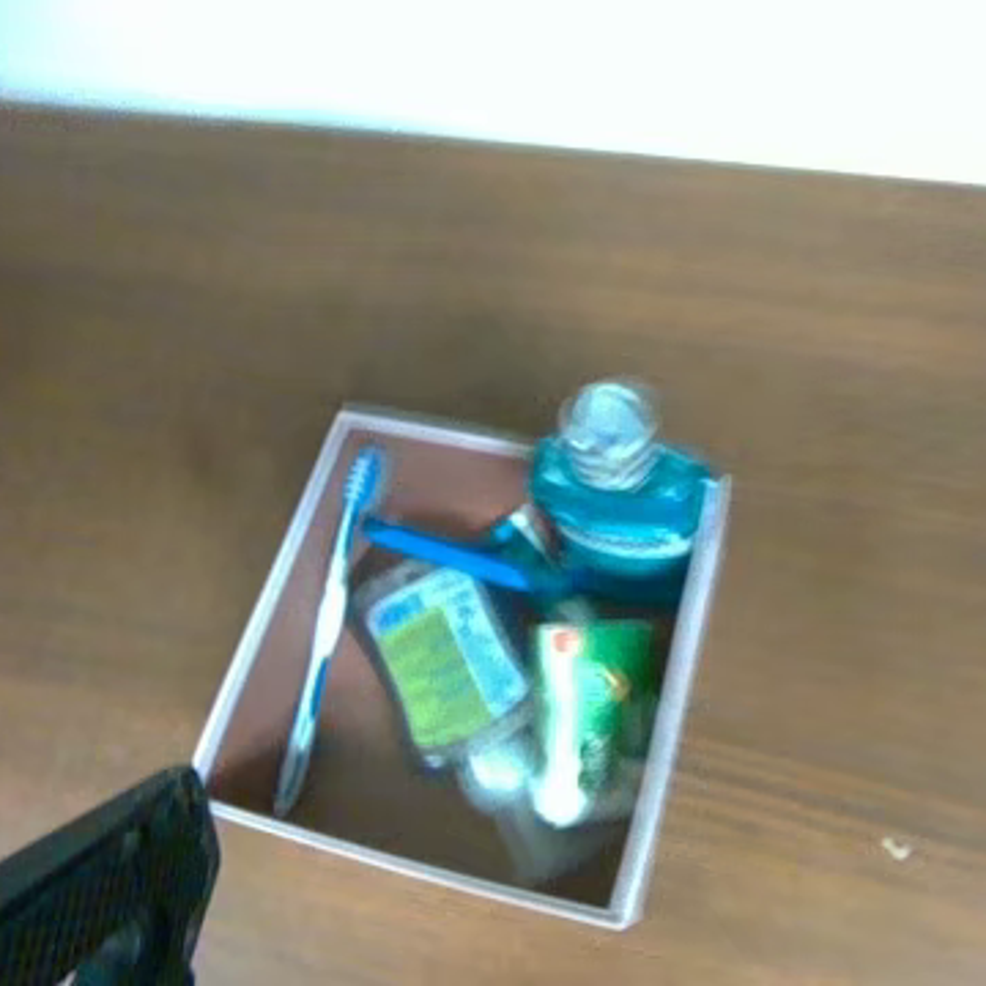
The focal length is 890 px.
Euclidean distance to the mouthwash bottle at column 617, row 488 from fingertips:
0.26 meters
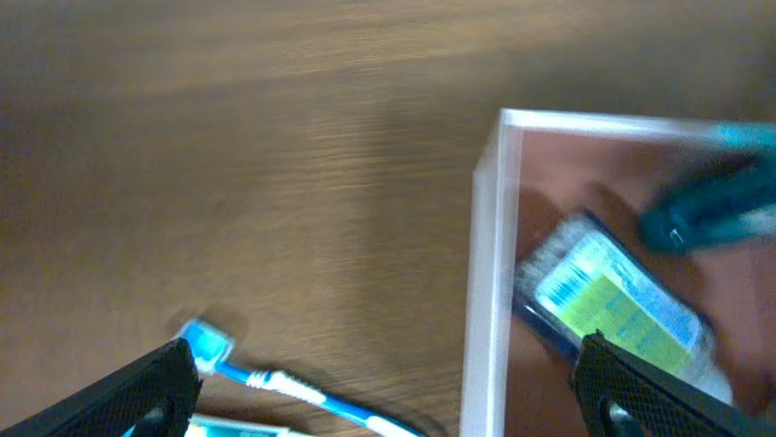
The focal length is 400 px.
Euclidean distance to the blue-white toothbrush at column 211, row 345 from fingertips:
0.21 meters
